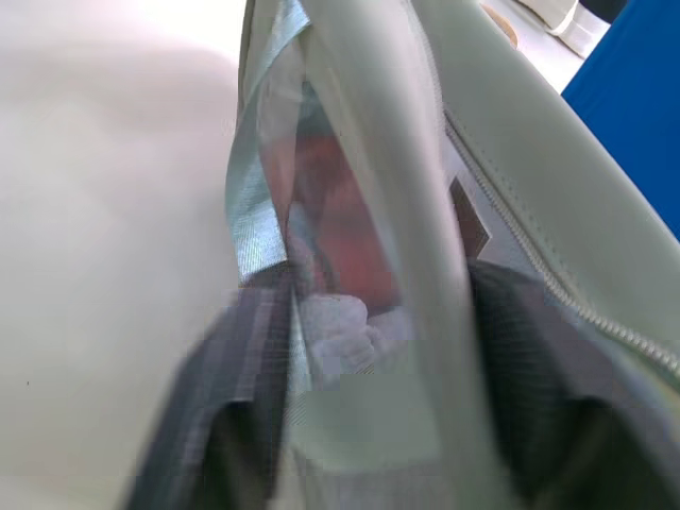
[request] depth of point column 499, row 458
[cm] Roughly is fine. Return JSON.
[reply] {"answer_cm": 7}
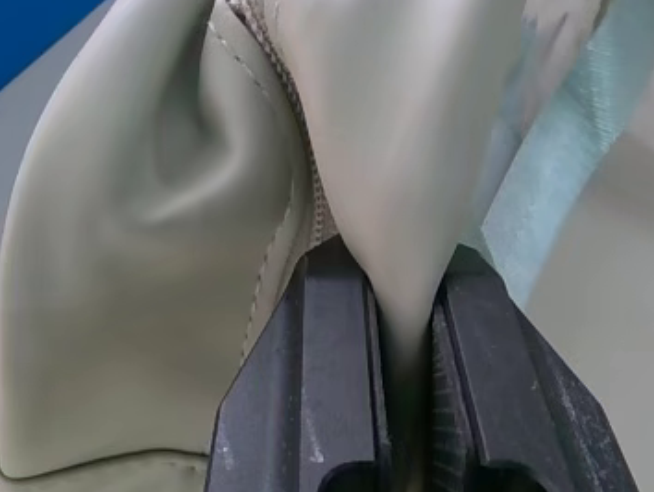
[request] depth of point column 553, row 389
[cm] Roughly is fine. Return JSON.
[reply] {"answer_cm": 7}
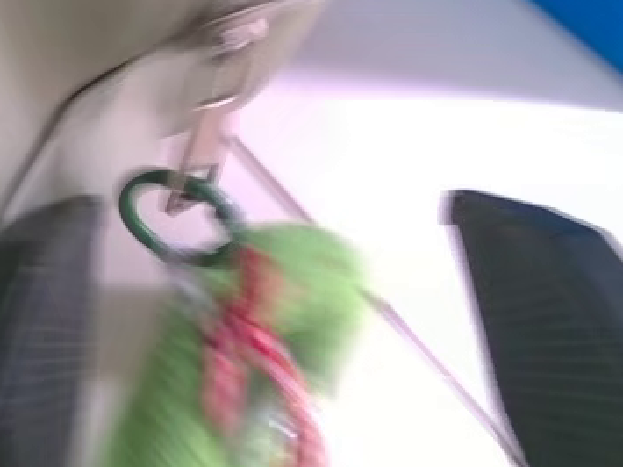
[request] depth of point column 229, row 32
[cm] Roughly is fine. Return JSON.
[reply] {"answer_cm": 10}
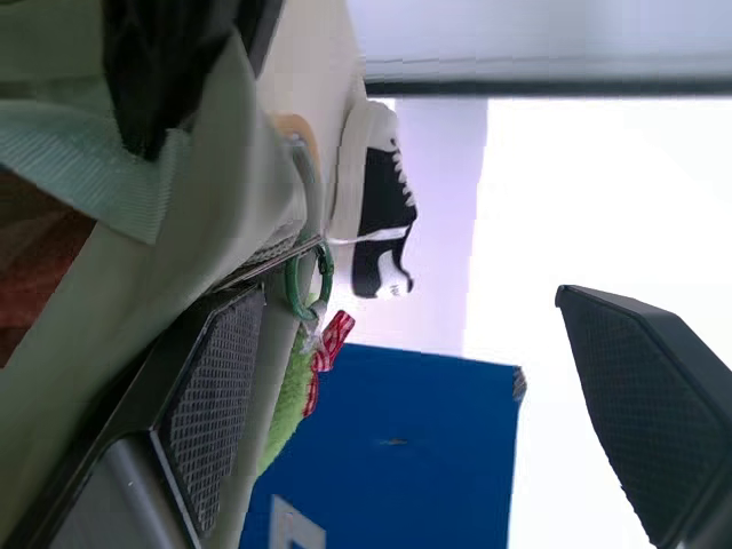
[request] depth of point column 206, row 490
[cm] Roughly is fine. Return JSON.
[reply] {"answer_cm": 7}
